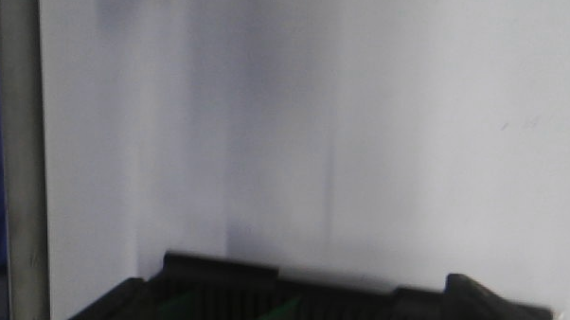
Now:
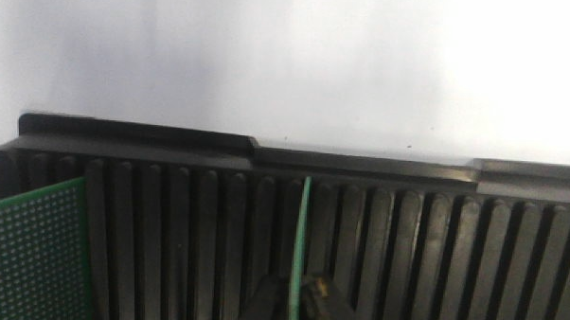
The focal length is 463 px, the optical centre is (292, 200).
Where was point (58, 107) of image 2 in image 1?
[179, 249]
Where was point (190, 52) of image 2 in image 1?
[245, 224]
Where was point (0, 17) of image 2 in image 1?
[154, 205]
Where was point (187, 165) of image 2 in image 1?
[237, 290]
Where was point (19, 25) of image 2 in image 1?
[163, 209]
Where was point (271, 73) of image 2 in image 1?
[285, 236]
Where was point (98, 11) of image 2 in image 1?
[201, 204]
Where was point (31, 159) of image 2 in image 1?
[167, 285]
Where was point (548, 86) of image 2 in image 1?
[435, 249]
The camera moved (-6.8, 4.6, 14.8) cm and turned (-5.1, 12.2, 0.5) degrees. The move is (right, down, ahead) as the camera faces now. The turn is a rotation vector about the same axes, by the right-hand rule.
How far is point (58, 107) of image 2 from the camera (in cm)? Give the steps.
Match in image 1: (179, 249)
Lens distortion: small
Corrected for the turn = (179, 249) rotated by (5.1, -12.2, -0.5) degrees = (68, 211)
Disparity in y = 211 - 107 = 104 px
Pixels from centre = 211 - 200 = 11 px
Depth = (focal length * move down - pixels from centre * move ahead) / disparity = (463 * 4.6 - 11 * 14.8) / 104 = (2129.8 - 162.8) / 104 = 1967 / 104 = 18.9 cm
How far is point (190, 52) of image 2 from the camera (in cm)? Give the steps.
Match in image 1: (245, 224)
Lens distortion: small
Corrected for the turn = (245, 224) rotated by (5.1, -12.2, -0.5) degrees = (142, 184)
Disparity in y = 184 - 52 = 132 px
Pixels from centre = 184 - 200 = -16 px
Depth = (focal length * move down - pixels from centre * move ahead) / disparity = (463 * 4.6 - (-16) * 14.8) / 132 = (2129.8 - (-236.8)) / 132 = 2366.6 / 132 = 17.9 cm
